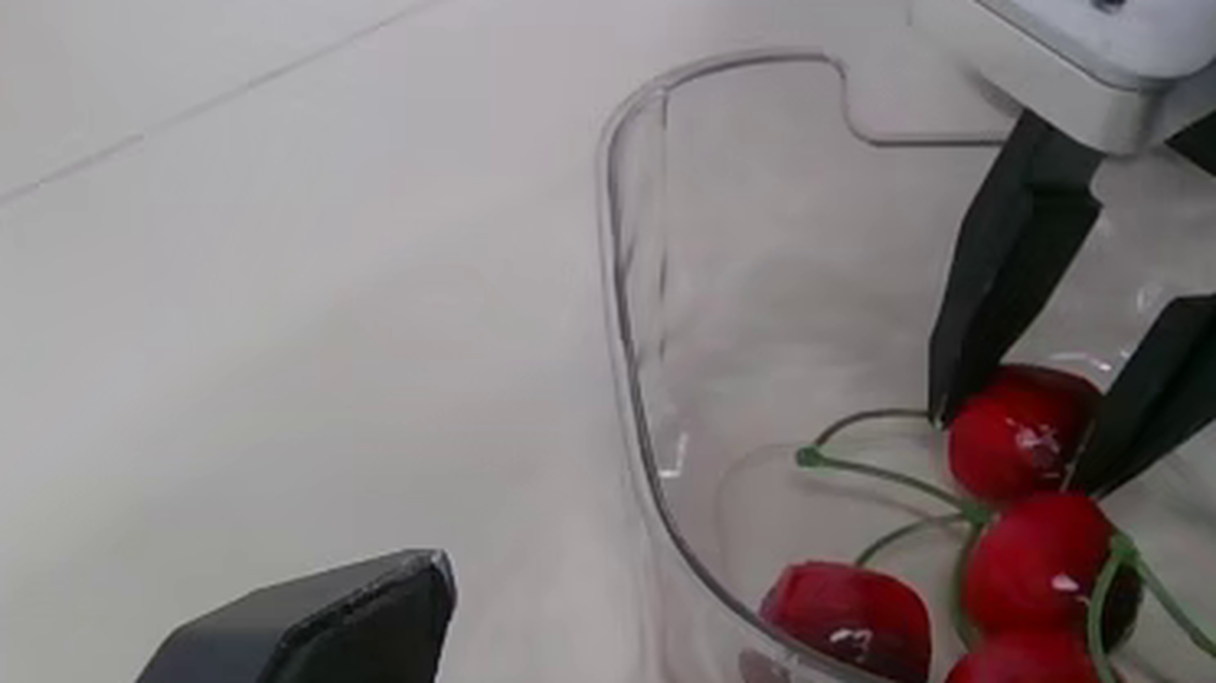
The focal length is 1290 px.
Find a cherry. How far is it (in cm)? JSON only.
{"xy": [1014, 439], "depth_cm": 24.1}
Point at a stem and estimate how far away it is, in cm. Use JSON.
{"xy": [812, 455], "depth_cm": 24.7}
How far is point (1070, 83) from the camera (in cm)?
14.6
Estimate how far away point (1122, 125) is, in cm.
14.7
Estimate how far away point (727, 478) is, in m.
0.24
